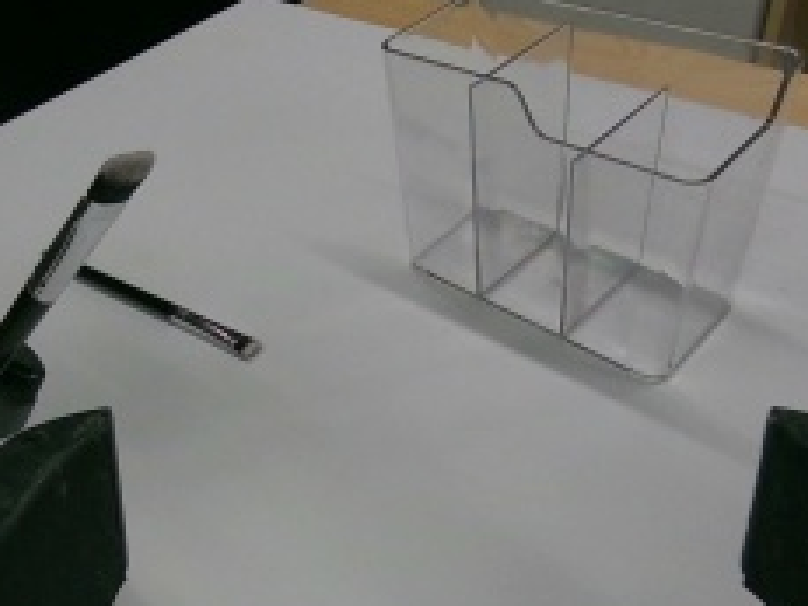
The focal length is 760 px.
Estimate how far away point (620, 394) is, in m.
0.282
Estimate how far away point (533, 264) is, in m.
0.286
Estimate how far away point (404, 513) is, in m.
0.259
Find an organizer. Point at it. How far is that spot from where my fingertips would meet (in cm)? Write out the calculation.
Where the fingertips would meet: pixel (425, 442), depth ~ 11.2 cm
Organizer: pixel (585, 117), depth ~ 29.4 cm
Ahead = object depth - fingertip depth = 29.4 - 11.2 = 18.2 cm
Right of the fingertips ~ 7.7 cm
Down from the fingertips ~ -11.5 cm
Straight-line distance = sqrt(ahead**2 + right**2 + down**2) = sqrt(18.2**2 + 7.7**2 + (-11.5)**2) = 22.9 cm
